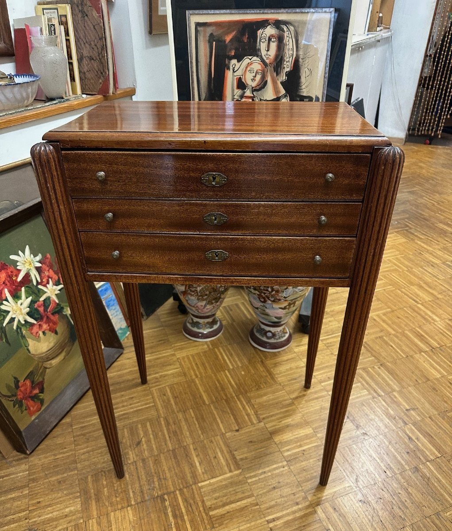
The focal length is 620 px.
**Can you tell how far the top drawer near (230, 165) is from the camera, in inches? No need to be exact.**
35 inches.

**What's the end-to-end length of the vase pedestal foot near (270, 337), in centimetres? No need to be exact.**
11 centimetres.

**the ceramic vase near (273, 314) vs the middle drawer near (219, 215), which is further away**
The ceramic vase.

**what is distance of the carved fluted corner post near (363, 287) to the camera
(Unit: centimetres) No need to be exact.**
97 centimetres.

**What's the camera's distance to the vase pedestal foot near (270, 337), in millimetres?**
1587 millimetres.

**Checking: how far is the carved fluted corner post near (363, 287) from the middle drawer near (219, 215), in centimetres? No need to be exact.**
25 centimetres.

